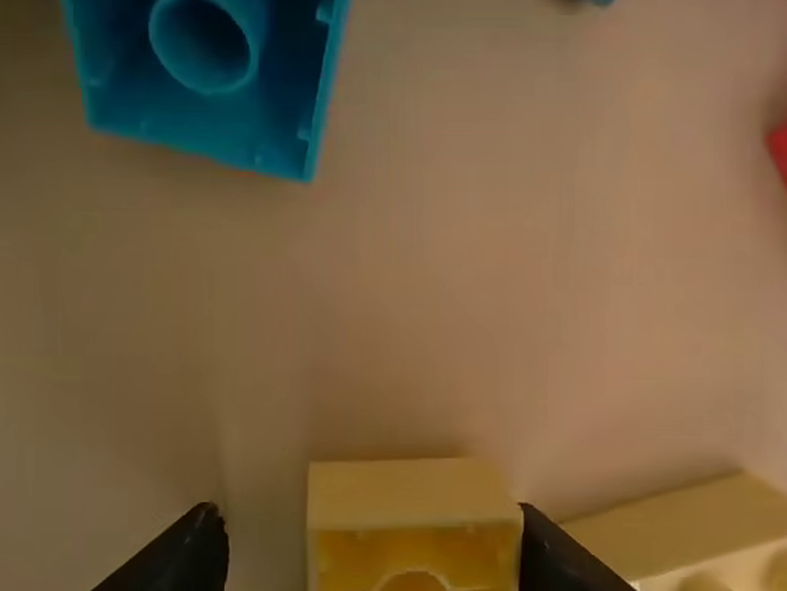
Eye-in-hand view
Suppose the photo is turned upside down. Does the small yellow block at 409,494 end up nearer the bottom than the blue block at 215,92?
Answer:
No.
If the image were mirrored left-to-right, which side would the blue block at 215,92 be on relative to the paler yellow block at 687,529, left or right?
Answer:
Right.
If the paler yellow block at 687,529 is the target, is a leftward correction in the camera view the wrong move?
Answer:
Yes.
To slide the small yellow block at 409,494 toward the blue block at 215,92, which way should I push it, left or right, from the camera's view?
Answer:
Left.
